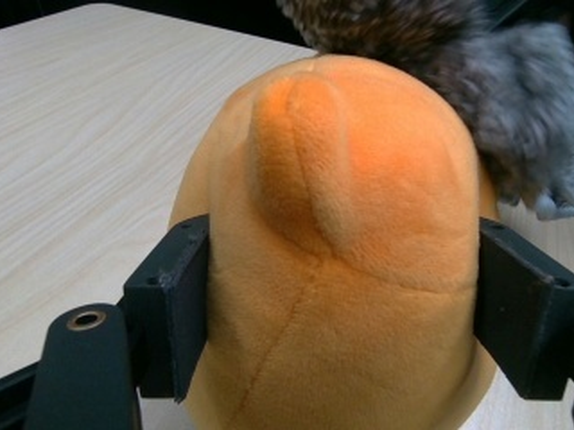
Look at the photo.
distance from camera to point [9, 38]	42.3 cm.
nearer of point [52, 172] and point [379, 172]	Point [379, 172].
sensor-to-point [406, 171] distance	7.1 cm.
point [60, 142] depth estimate	28.6 cm.
